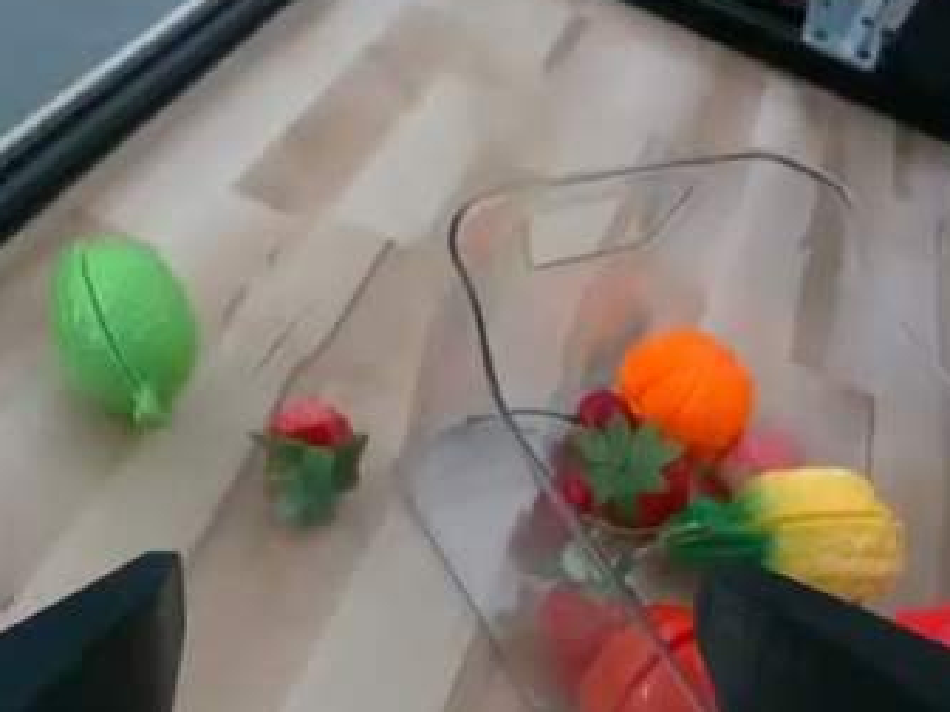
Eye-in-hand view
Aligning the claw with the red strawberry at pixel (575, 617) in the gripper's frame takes 5.6 cm to the right and 9.6 cm down.
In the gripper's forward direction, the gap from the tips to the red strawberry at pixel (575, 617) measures 15.3 cm.
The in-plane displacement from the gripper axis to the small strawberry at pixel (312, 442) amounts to 2.7 cm to the left and 5.2 cm down.
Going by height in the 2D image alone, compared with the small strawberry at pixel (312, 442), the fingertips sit lower.
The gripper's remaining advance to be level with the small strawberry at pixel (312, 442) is 19.0 cm.
